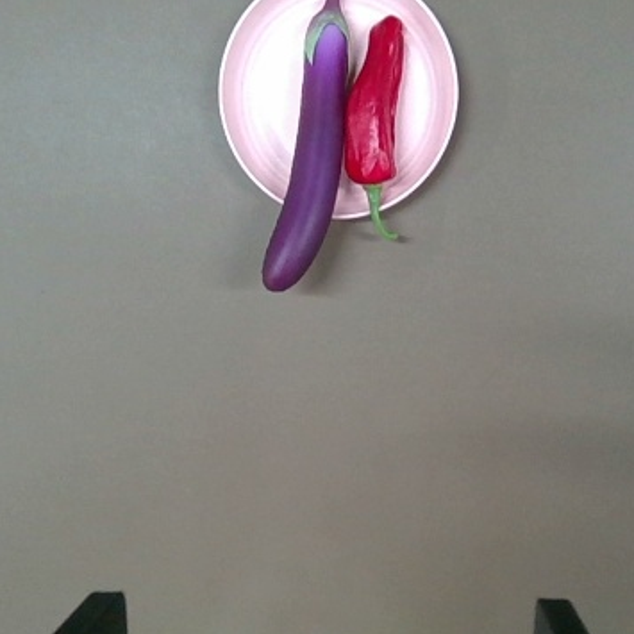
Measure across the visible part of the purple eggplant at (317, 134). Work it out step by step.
Real size ≈ 20.9 cm
Edge pixels: (288, 288), (338, 28)
Apparent size = sqrt((338 - 288)^2 + (288 - 28)^2) = 265 px
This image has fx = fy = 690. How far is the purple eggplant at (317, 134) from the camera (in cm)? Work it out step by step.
Distance = focal length * real size / apparent size = 690 * 20.9 / 265 = 54.4 cm
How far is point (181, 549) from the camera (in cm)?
70.2
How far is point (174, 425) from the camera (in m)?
0.670
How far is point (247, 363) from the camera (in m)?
0.652
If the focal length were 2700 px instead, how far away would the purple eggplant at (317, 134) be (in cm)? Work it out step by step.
Distance = focal length * real size / apparent size = 2700 * 20.9 / 265 = 212.9 cm
